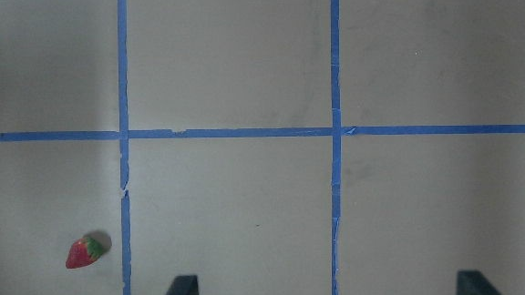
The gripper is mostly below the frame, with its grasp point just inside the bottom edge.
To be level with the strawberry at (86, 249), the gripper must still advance 29.5 centimeters.
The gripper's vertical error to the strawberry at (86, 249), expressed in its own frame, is 10.6 centimeters down.
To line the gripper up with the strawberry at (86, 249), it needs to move 24.5 centimeters left.
